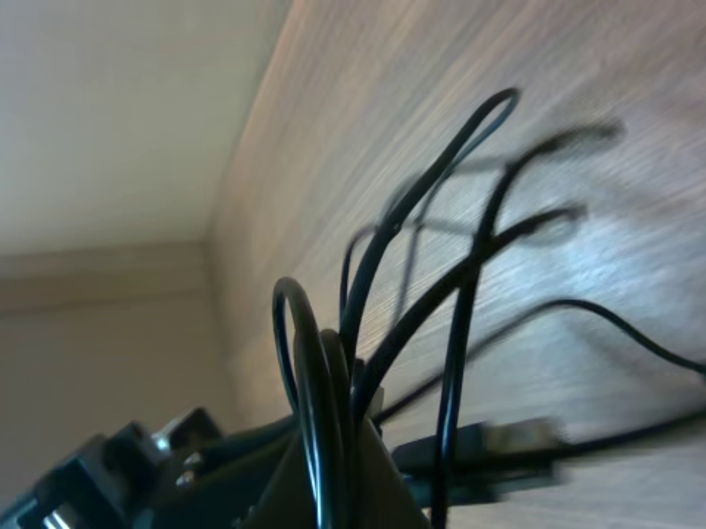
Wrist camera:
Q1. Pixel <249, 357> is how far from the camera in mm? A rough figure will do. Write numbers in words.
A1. Eight hundred fourteen millimetres

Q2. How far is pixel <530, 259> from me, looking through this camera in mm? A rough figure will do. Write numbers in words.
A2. Two hundred seventy-nine millimetres

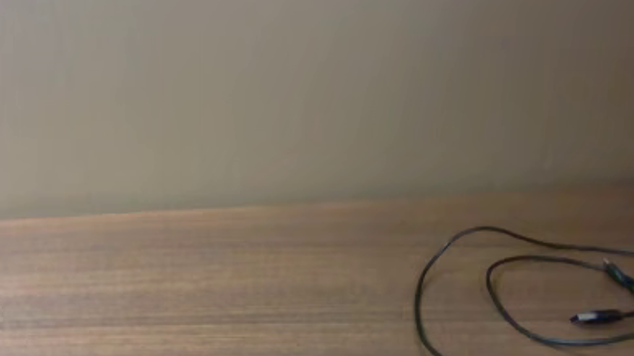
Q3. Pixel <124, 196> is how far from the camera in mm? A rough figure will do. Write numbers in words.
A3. Six hundred twenty-seven millimetres

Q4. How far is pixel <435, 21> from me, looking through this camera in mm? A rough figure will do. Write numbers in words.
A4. Five hundred eighty-nine millimetres

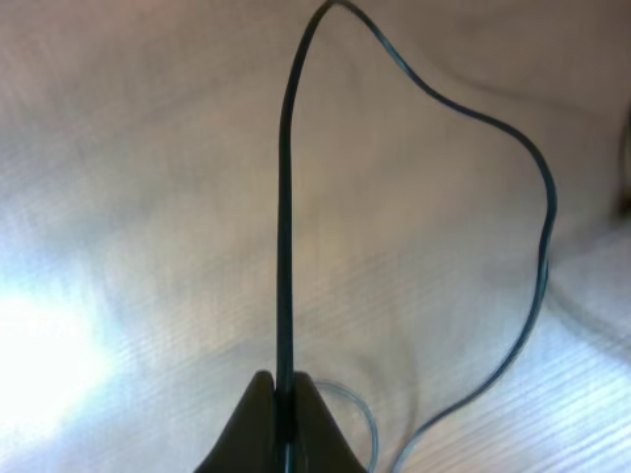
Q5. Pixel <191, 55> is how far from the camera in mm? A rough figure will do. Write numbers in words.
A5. Two hundred sixty-four millimetres

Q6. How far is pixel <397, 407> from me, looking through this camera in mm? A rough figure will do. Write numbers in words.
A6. Two hundred eighty-four millimetres

